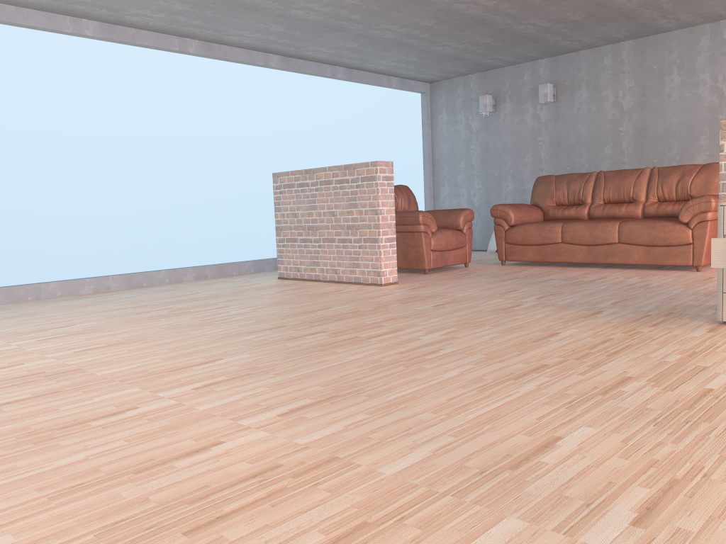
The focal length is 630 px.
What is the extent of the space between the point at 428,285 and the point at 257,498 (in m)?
3.90

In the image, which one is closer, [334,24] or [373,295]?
[373,295]

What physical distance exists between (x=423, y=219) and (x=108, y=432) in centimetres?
443

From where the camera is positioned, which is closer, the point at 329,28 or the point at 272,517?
the point at 272,517

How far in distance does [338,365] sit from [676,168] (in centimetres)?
497

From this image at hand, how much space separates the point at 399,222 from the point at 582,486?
191 inches

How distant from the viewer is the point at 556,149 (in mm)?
7992

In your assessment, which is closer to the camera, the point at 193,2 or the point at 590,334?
the point at 590,334

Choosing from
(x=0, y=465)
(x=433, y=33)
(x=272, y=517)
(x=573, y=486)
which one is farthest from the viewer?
(x=433, y=33)

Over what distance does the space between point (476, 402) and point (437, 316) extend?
167 cm

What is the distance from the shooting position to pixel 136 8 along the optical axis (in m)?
5.42

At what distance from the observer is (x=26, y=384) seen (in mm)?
2563

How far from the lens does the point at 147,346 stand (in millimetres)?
3231

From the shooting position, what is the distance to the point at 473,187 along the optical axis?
29.3 feet

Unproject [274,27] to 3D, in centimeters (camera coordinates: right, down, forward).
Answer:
(-87, -239, 615)

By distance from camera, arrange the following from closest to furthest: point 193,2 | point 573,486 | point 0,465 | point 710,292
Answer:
point 573,486 → point 0,465 → point 710,292 → point 193,2

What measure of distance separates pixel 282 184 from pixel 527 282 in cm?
253

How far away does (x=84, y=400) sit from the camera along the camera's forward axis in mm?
2302

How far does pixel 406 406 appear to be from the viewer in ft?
6.78

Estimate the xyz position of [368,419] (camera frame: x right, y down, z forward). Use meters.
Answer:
(0.02, 0.46, 1.96)

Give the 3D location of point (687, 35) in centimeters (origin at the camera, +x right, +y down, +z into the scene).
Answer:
(353, -258, 683)

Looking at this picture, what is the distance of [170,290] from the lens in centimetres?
576

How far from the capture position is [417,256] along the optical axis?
6.16 m
